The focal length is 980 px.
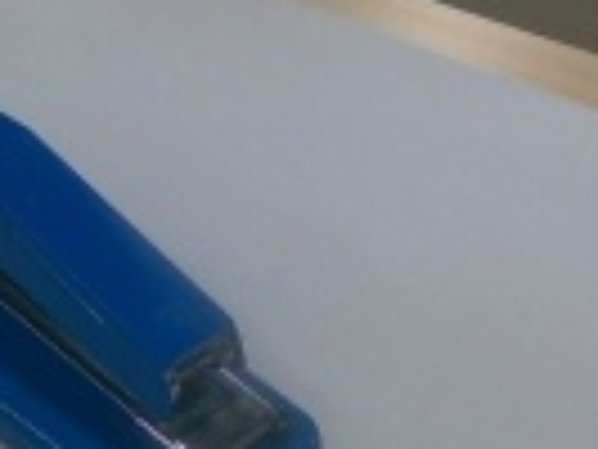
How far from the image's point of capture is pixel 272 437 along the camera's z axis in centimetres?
21.0

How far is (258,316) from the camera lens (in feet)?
0.863

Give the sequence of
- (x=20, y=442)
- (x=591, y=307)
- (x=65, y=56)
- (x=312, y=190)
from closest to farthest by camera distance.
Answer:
(x=20, y=442)
(x=591, y=307)
(x=312, y=190)
(x=65, y=56)

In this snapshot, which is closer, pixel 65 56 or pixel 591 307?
pixel 591 307

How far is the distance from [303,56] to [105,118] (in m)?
0.095

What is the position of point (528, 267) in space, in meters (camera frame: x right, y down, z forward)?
(0.065, 0.013, 0.297)

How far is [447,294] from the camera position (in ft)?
0.924

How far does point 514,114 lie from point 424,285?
0.118 m

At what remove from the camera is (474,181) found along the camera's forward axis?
334 mm

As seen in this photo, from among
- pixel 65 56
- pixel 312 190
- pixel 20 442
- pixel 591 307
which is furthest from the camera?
pixel 65 56

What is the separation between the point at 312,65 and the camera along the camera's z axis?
39.7 cm

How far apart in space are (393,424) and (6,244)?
0.328 ft

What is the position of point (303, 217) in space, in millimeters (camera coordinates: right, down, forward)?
(0, -2, 305)

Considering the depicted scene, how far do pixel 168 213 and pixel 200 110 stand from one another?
6.9 cm

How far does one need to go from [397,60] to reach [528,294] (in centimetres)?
15.1

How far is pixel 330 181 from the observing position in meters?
0.325

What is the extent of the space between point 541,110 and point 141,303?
22.7 cm

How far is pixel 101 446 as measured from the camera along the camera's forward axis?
0.664ft

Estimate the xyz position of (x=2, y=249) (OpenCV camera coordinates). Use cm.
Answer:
(-6.7, 0.6, 21.3)

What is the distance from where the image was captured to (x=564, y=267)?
299 millimetres

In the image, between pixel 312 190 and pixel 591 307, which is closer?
pixel 591 307

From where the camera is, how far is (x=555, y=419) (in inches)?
9.63
